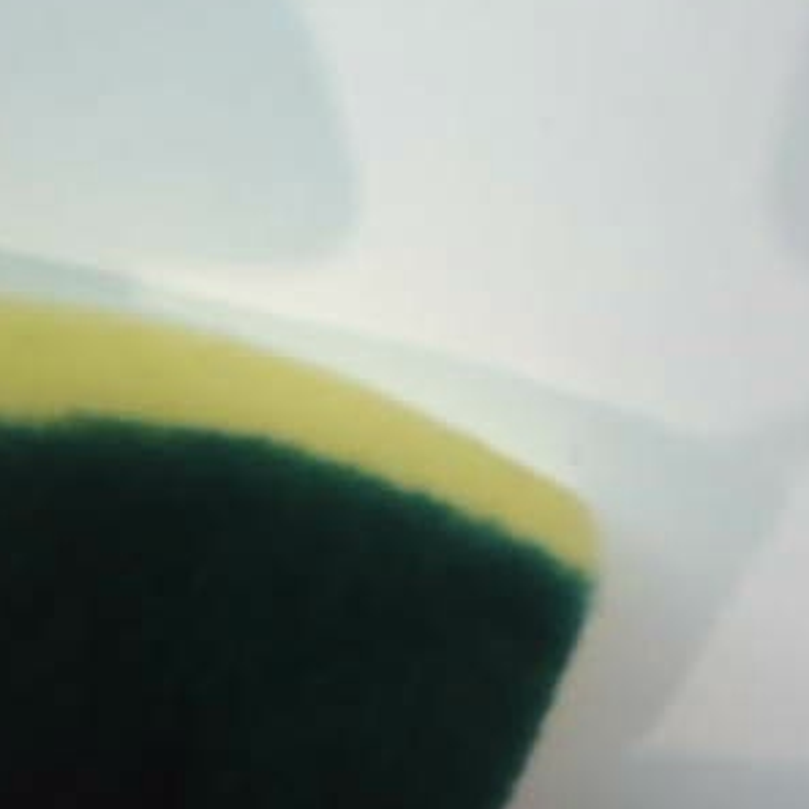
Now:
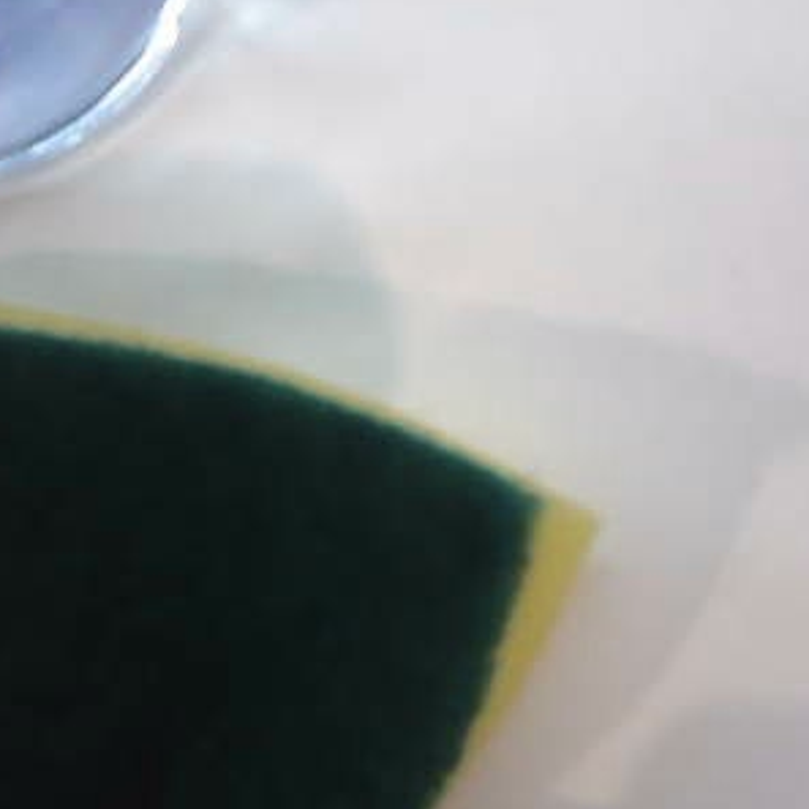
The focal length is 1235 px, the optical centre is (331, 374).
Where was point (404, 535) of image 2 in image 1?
moved
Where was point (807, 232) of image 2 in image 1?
out of view
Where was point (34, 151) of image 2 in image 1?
out of view
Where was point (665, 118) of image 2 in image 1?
out of view
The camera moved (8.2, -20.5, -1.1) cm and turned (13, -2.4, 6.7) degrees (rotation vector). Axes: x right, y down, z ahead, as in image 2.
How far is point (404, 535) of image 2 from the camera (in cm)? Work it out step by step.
Match in image 1: it moved, so can't triangulate
Depth: about 11.5 cm
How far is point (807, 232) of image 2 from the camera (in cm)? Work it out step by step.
Match in image 1: out of view, so can't triangulate
Depth: about 11.2 cm
